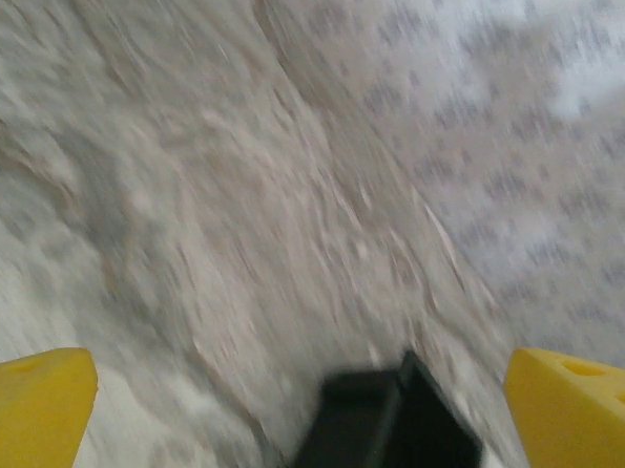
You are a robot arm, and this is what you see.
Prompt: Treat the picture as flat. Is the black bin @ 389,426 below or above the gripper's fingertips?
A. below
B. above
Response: A

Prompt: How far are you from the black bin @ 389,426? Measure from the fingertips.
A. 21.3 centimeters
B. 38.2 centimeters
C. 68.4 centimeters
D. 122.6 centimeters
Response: A

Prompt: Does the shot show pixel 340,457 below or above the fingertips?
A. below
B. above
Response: A

